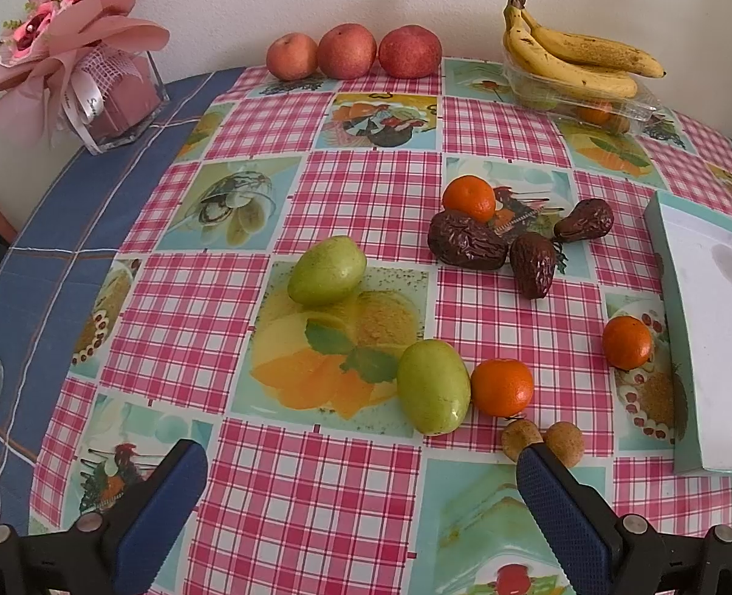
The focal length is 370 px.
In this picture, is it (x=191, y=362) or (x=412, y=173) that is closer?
(x=191, y=362)

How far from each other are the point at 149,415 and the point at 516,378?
0.234 m

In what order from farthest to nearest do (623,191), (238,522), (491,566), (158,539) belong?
(623,191) → (238,522) → (491,566) → (158,539)

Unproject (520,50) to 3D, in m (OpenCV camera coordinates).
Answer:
(0.158, -0.258, 0.298)

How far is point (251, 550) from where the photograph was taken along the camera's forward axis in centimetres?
16.4

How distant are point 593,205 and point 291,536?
11.89 inches

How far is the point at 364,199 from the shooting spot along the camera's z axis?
11.65 inches

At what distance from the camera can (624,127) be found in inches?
12.58

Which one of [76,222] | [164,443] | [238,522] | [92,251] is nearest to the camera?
[238,522]

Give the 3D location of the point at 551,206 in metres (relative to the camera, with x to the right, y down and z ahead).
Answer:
(0.155, -0.078, 0.278)

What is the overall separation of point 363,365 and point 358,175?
17.2 cm

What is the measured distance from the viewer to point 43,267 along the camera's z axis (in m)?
0.314

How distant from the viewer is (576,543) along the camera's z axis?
6.1 centimetres

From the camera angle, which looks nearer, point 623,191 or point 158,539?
point 158,539

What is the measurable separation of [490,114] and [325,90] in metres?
0.195

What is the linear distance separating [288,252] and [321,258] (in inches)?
2.36

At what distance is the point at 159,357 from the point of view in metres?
0.238

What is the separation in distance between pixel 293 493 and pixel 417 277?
6.27 inches

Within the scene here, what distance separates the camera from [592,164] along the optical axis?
296 mm

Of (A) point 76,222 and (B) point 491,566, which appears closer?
(B) point 491,566

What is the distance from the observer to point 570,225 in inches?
9.60

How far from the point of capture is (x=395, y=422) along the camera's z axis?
7.97 inches

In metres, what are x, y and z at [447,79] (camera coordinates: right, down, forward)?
(0.103, -0.278, 0.407)
